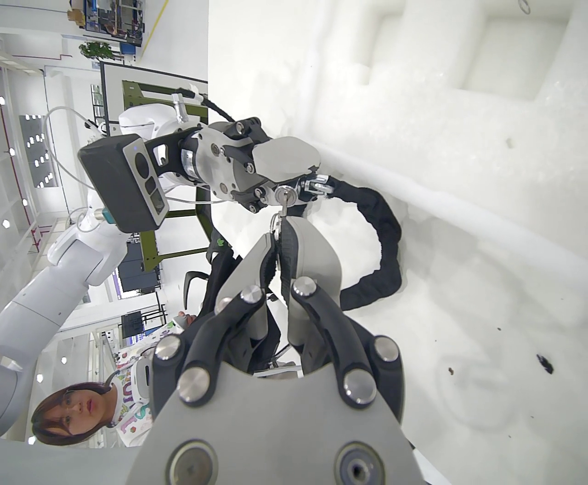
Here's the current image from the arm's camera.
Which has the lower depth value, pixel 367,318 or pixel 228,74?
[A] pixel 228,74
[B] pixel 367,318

[B]

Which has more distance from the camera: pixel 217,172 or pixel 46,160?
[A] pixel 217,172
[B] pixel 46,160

[B]

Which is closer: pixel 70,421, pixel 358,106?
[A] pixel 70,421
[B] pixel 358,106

[B]

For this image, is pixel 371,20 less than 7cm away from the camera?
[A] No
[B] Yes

[A]

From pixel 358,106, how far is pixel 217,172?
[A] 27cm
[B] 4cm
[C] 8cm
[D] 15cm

[D]

